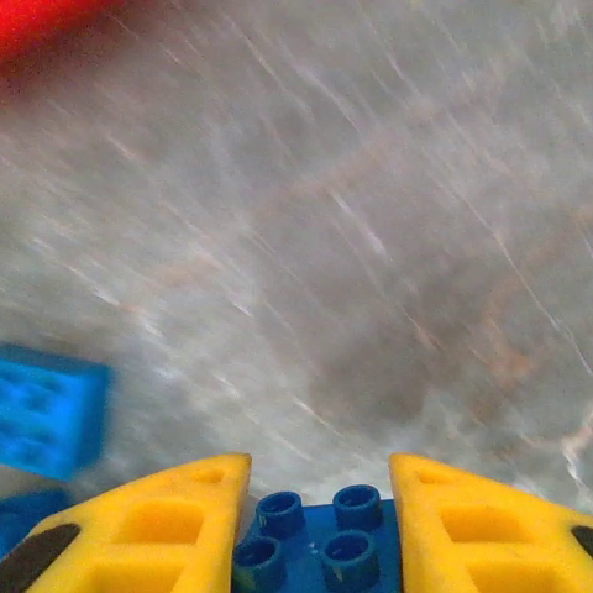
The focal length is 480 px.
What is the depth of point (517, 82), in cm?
13.0
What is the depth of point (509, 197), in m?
0.131
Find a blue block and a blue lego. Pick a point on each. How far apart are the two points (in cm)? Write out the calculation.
Blue block: at (24, 408), depth ≈ 14.0 cm
Blue lego: at (339, 546), depth ≈ 7.8 cm
Offset in the image plane ≈ 9.1 cm
Depth offset = 14.0 - 7.8 = 6.2 cm
Distance = √(offset in the image plane² + depth offset²) = √(9.1² + 6.2²) = 11.0 cm
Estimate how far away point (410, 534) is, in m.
0.067
